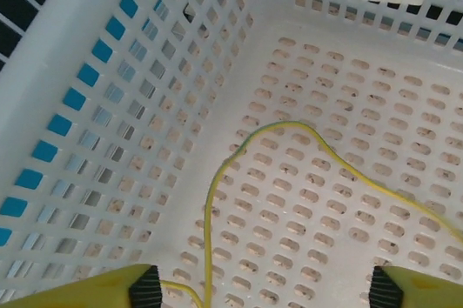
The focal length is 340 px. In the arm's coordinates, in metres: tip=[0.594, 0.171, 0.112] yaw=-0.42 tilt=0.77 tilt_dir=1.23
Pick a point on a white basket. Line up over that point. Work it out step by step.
White basket: pixel (157, 56)
Where the gripper would land: (278, 271)
Gap right in the picture ≈ -0.051 m
Gap up in the picture ≈ 0.092 m
Picture right, in the arm's axes = (cos(yaw), sin(yaw)) = (cos(-0.42), sin(-0.42)) = (0.913, -0.408)
Picture up, in the arm's axes = (-sin(yaw), cos(yaw)) = (0.408, 0.913)
Move = gap right × picture right + gap up × picture up = -0.051 × (0.913, -0.408) + 0.092 × (0.408, 0.913) = (-0.009, 0.105) m
Target = tip + move = (0.594, 0.171) + (-0.009, 0.105) = (0.585, 0.276) m
Distance to move = √((-0.009)² + 0.105²) = 0.105 m
Lined up before the move (within 0.02 m)? 0.105 ≥ 0.02, so no
